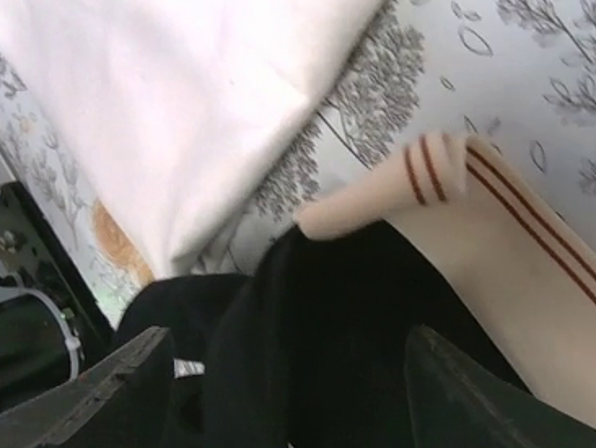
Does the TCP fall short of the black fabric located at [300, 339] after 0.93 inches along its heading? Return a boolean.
false
